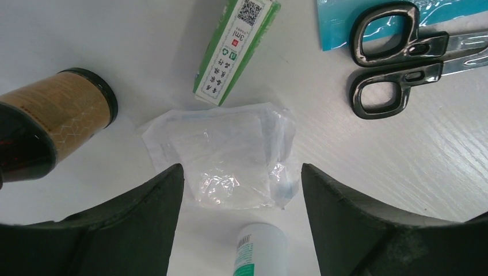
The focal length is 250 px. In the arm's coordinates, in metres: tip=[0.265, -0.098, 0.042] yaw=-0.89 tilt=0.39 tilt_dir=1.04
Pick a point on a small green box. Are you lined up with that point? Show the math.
Small green box: at (250, 14)
Going straight down, the gripper lands at: (249, 141)
Error right in the image ≈ 0.004 m
Error up in the image ≈ 0.083 m
Image right, in the arm's axes = (cos(yaw), sin(yaw)) = (cos(-0.89), sin(-0.89)) = (0.629, -0.777)
Image up, in the arm's axes = (-sin(yaw), cos(yaw)) = (0.777, 0.629)
Move = error right × image right + error up × image up = 0.004 × (0.629, -0.777) + 0.083 × (0.777, 0.629) = (0.067, 0.049) m
New position = tip + move = (0.265, -0.098) + (0.067, 0.049) = (0.332, -0.049) m
Length of the move = √(0.067² + 0.049²) = 0.083 m
Lined up (within 0.02 m)? 0.083 ≥ 0.02, so no
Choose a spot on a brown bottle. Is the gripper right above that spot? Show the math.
Brown bottle: at (56, 110)
Going straight down, the gripper lands at: (249, 141)
Error right in the image ≈ -0.097 m
Error up in the image ≈ 0.037 m
Image right, in the arm's axes = (cos(yaw), sin(yaw)) = (cos(-0.89), sin(-0.89)) = (0.629, -0.777)
Image up, in the arm's axes = (-sin(yaw), cos(yaw)) = (0.777, 0.629)
Move = error right × image right + error up × image up = -0.097 × (0.629, -0.777) + 0.037 × (0.777, 0.629) = (-0.032, 0.099) m
New position = tip + move = (0.265, -0.098) + (-0.032, 0.099) = (0.233, 0.001) m
Length of the move = √((-0.032)² + 0.099²) = 0.104 m
Lined up (within 0.02 m)? 0.104 ≥ 0.02, so no
